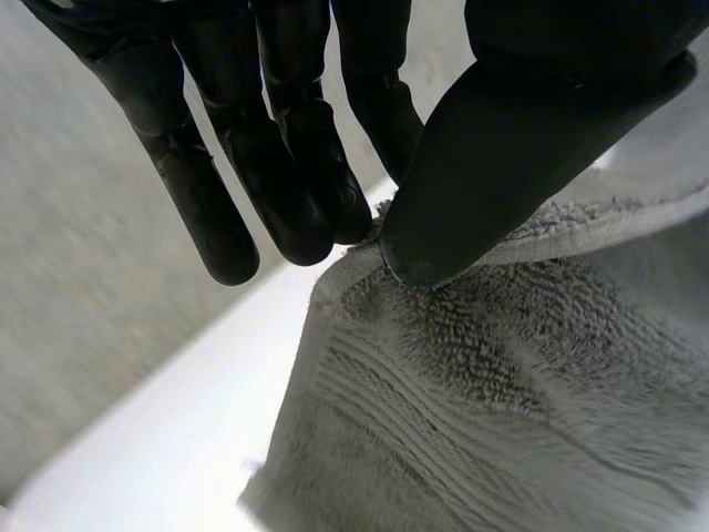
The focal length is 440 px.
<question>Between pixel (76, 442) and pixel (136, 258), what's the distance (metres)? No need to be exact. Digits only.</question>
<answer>0.28</answer>
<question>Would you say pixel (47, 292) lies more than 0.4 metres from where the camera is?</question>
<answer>yes</answer>
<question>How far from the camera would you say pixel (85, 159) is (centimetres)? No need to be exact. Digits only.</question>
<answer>59</answer>
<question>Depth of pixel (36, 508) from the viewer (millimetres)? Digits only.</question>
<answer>531</answer>
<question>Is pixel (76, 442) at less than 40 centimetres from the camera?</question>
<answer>no</answer>
